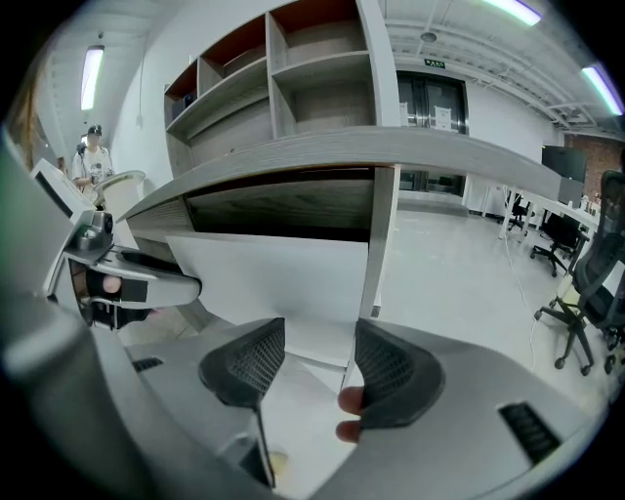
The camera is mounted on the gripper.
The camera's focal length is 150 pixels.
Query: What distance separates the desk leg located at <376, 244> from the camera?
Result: 0.097 m.
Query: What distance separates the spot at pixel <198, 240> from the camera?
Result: 0.109 m.
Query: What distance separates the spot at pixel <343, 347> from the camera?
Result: 0.114 m.
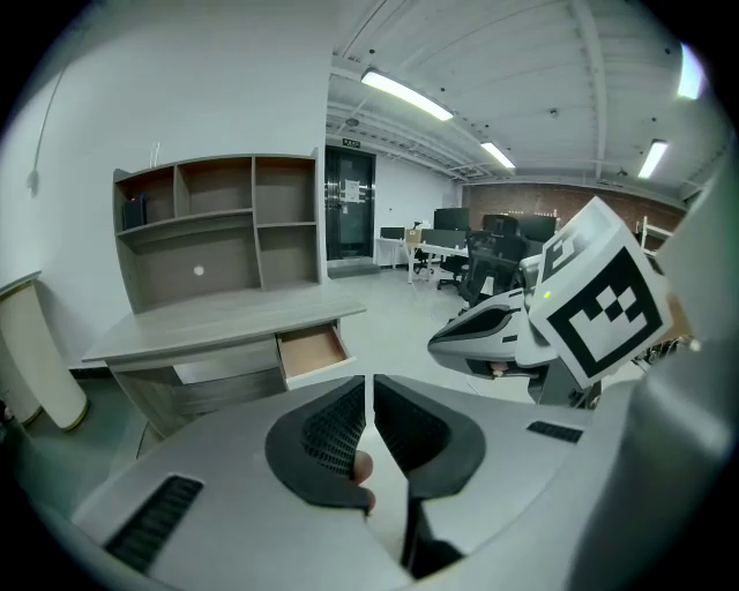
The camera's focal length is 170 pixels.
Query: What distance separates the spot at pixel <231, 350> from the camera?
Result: 0.413 m.
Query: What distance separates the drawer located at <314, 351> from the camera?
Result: 0.548 m.
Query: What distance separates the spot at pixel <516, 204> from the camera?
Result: 3.610 m.
